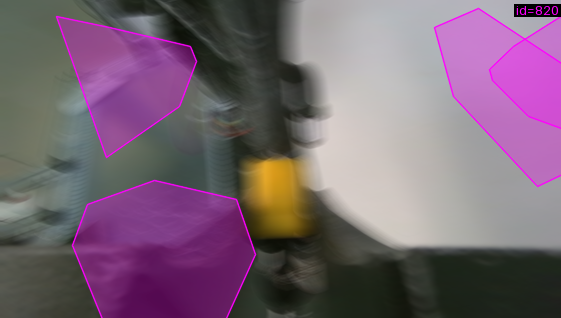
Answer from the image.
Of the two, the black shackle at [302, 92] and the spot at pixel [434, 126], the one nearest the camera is the black shackle at [302, 92].
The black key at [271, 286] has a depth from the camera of 126 millimetres.
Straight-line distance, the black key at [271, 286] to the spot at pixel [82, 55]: 1019 millimetres.
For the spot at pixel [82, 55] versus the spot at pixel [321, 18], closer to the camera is the spot at pixel [321, 18].
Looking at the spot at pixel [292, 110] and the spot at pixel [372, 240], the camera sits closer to the spot at pixel [372, 240].
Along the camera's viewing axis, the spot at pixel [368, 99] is 466 millimetres out.
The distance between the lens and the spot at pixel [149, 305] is 36 millimetres.
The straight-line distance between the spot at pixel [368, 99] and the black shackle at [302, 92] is 381 millimetres.
